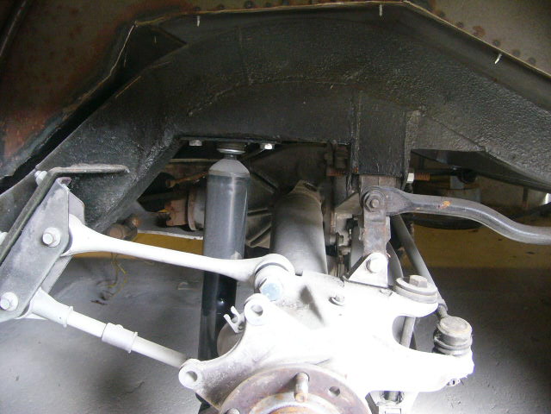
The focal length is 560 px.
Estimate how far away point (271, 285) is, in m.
0.576
